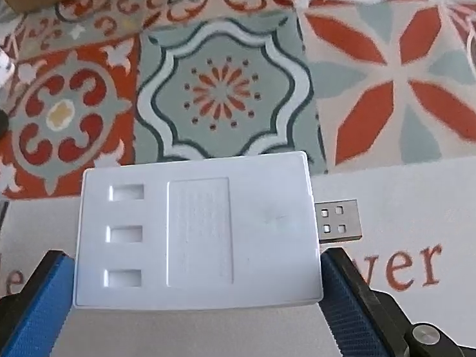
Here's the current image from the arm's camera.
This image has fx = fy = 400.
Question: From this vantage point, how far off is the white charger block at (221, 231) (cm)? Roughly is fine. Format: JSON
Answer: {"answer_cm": 11}

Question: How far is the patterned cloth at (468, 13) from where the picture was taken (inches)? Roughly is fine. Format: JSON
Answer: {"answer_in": 7}

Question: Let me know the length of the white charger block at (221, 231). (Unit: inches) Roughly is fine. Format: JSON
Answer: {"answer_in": 3}

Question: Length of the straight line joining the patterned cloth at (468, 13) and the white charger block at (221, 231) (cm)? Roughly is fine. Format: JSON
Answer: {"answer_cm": 20}

